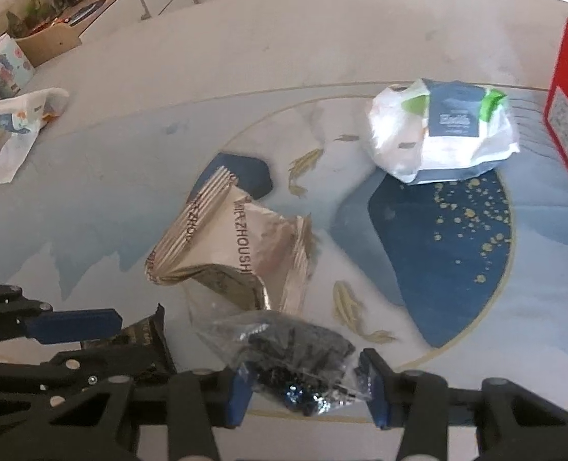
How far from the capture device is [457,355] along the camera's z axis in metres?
0.196

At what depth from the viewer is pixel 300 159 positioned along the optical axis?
0.307 metres

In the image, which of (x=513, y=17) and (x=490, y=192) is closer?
(x=490, y=192)

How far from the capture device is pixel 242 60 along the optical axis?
420 mm

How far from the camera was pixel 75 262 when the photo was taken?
0.308 metres

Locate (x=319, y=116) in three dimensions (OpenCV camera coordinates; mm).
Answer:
(31, -103, 332)

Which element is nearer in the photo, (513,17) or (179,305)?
(179,305)

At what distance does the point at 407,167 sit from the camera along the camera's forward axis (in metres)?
0.246

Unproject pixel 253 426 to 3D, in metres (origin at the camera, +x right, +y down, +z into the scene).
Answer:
(-0.019, 0.113, 0.201)

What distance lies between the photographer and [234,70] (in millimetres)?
411

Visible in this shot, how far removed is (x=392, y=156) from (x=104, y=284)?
24.1 cm

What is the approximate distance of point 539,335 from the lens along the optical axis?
0.613 feet

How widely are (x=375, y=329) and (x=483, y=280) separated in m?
0.077

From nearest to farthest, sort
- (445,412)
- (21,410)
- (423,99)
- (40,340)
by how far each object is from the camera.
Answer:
(445,412) < (21,410) < (40,340) < (423,99)

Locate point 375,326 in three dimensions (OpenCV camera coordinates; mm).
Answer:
(54, 57, 218)

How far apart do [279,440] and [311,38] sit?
0.416 metres

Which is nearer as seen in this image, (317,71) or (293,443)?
(293,443)

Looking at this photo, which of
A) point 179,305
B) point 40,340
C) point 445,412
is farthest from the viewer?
point 179,305

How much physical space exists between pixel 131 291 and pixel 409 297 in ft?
0.660

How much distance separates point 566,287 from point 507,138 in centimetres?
11.2

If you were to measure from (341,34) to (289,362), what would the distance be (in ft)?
1.337

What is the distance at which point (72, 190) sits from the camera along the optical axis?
14.52 inches

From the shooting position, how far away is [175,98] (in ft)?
1.337
